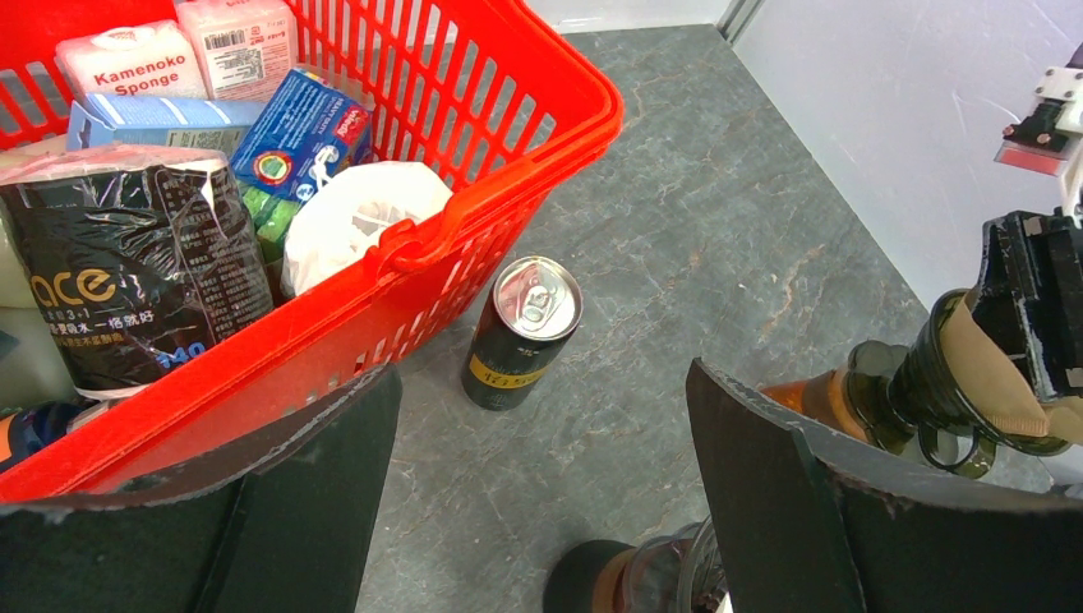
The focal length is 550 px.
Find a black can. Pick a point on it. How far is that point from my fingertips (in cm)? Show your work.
Where the fingertips would meet: at (543, 377), depth ≈ 14.9 cm
Black can: at (531, 313), depth ≈ 31.8 cm
Ahead = object depth - fingertip depth = 31.8 - 14.9 = 16.9 cm
Right of the fingertips ≈ -0.9 cm
Down from the fingertips ≈ -1.5 cm
Straight-line distance = √(ahead² + right² + down²) = √(16.9² + (-0.9)² + (-1.5)²) = 17.0 cm
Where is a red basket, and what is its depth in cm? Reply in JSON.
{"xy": [570, 105], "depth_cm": 29.0}
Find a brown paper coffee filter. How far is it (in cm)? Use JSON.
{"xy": [994, 386], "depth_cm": 29.9}
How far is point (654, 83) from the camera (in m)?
0.684
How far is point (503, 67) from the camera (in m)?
0.306
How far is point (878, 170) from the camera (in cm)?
70.4
